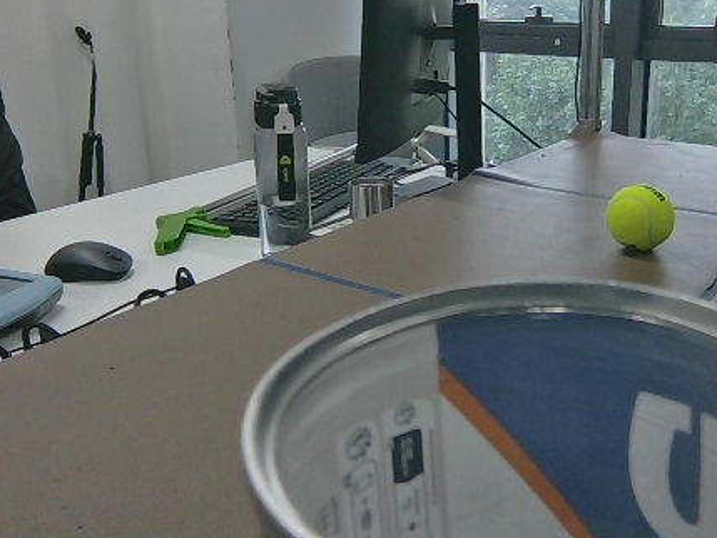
In camera coordinates, the tennis ball located at (639, 216) has a depth of seventy-six centimetres.
The physical width of the tennis ball located at (639, 216) comes out to seven centimetres.
